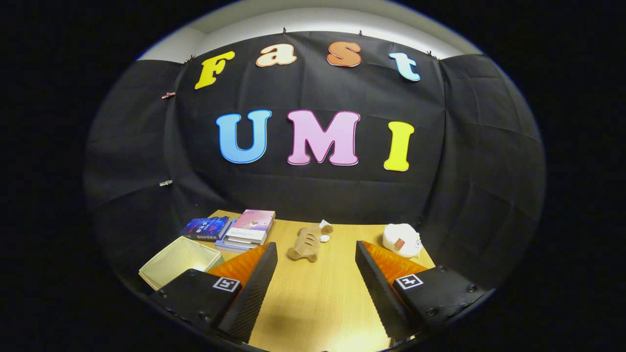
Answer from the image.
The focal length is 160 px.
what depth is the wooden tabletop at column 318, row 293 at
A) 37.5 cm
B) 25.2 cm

A

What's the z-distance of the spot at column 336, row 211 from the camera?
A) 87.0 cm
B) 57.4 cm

A

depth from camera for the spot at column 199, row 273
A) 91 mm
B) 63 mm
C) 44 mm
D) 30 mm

B

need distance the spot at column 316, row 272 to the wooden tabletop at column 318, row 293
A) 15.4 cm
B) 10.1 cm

B

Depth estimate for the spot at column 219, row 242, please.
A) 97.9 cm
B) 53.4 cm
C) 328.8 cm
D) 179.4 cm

B

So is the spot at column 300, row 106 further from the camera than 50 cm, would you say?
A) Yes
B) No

A

